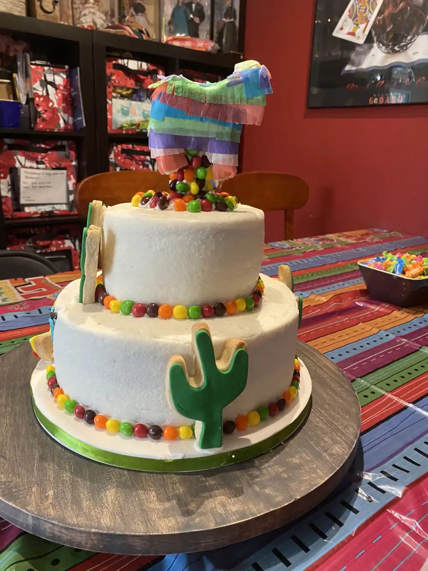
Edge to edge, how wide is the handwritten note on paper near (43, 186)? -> 13.5 centimeters.
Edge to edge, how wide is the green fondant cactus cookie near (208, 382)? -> 6.8 centimeters.
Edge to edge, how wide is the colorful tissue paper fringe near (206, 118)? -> 11.0 centimeters.
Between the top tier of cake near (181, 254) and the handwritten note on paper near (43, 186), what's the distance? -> 123.2 centimeters.
